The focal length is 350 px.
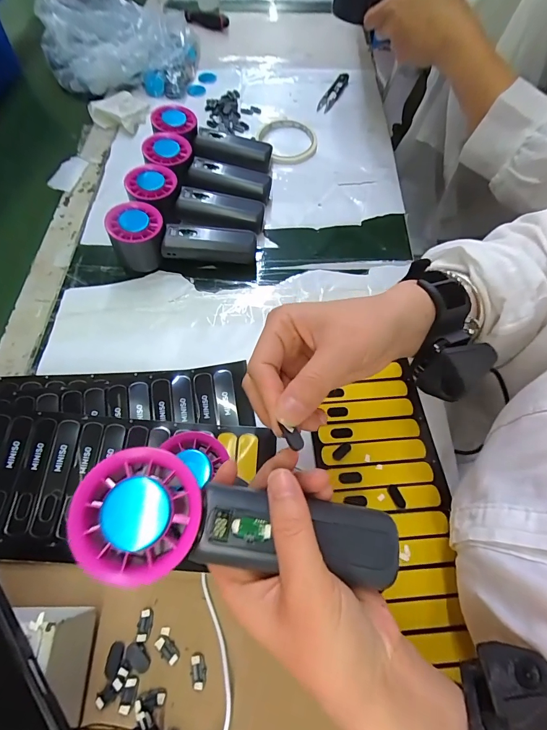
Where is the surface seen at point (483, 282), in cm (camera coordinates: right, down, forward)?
(15.0, -6.0, 25.7)

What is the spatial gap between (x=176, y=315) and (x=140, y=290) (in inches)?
1.99

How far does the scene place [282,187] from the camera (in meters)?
0.470

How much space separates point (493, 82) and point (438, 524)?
455 millimetres

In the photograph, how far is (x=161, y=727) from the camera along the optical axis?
235 millimetres

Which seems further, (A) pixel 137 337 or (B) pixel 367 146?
(B) pixel 367 146

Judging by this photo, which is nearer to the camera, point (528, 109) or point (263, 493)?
point (263, 493)

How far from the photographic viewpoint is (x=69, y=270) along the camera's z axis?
0.395m

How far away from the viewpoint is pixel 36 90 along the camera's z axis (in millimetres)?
621

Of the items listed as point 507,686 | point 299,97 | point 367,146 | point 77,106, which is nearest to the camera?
point 507,686

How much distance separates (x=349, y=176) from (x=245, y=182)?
14.5 cm

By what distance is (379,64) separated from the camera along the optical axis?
0.820m

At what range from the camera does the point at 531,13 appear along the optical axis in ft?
1.143

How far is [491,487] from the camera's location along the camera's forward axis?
22.9cm

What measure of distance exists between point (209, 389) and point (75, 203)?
32.5 centimetres

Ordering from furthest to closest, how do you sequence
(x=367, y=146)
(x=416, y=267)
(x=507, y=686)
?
(x=367, y=146) > (x=416, y=267) > (x=507, y=686)

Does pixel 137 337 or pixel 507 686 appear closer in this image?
pixel 507 686

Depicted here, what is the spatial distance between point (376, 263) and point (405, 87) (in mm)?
423

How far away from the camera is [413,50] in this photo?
0.382 metres

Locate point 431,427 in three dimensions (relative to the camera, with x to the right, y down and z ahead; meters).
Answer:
(0.144, 0.057, 0.329)

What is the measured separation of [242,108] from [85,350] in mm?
444

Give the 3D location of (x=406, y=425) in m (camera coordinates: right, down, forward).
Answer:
(0.121, 0.054, 0.327)

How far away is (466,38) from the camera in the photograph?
0.369m
